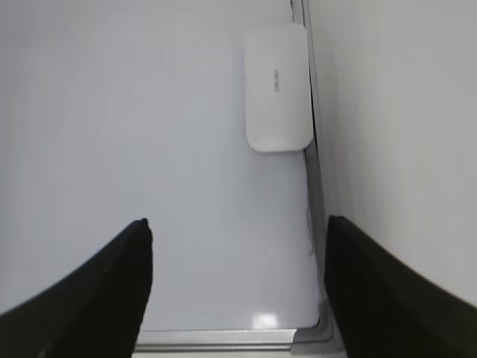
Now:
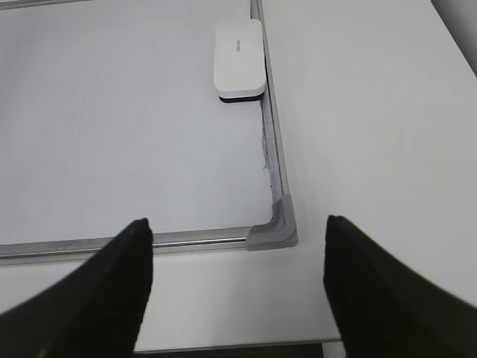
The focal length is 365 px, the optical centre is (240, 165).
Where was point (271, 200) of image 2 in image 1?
[318, 297]
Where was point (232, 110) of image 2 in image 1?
[269, 166]
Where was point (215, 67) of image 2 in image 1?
[249, 108]
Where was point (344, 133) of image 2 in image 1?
[405, 206]
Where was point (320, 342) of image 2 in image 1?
out of view
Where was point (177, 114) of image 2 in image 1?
[208, 170]
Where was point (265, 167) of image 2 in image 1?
[312, 252]
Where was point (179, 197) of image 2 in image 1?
[217, 285]
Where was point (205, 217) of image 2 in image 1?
[246, 312]
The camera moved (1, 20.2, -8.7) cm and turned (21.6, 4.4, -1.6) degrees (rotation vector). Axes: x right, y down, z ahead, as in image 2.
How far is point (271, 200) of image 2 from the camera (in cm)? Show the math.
In image 1: (318, 297)
Lens distortion: small
With the camera's turn undone = (318, 297) rotated by (-21.6, -4.4, 1.6) degrees = (298, 486)
Disparity in y = 486 - 200 = 286 px
Pixels from centre = 486 - 165 = 321 px
Depth = (focal length * move down - pixels from centre * move ahead) / disparity = (365 * 20.2 - 321 * (-8.7)) / 286 = (7373 - (-2792.7)) / 286 = 10165.7 / 286 = 35.5 cm
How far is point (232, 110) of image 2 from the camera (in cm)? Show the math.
In image 1: (269, 166)
Lens distortion: small
With the camera's turn undone = (269, 166) rotated by (-21.6, -4.4, 1.6) degrees = (240, 311)
Disparity in y = 311 - 110 = 201 px
Pixels from centre = 311 - 165 = 146 px
Depth = (focal length * move down - pixels from centre * move ahead) / disparity = (365 * 20.2 - 146 * (-8.7)) / 201 = (7373 - (-1270.2)) / 201 = 8643.2 / 201 = 43.0 cm
